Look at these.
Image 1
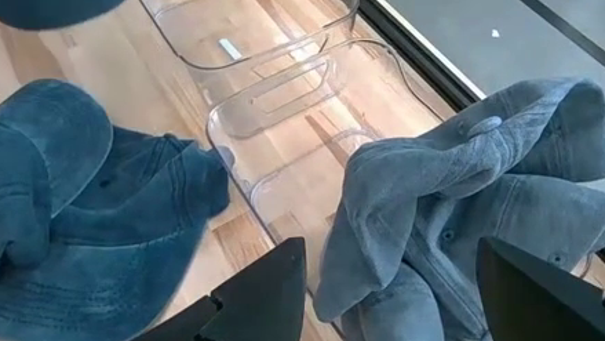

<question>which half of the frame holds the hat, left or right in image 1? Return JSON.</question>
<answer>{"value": "left"}</answer>
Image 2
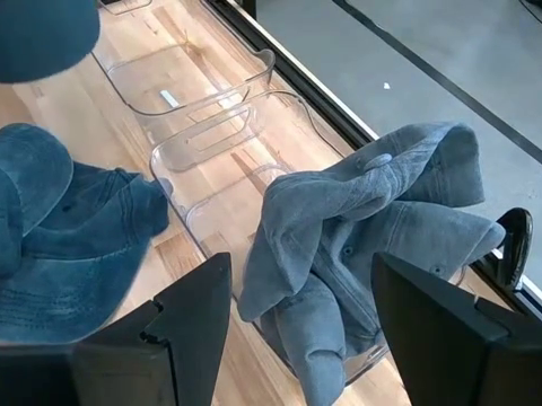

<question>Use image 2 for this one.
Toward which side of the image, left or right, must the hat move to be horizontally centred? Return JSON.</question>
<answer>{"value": "right"}</answer>
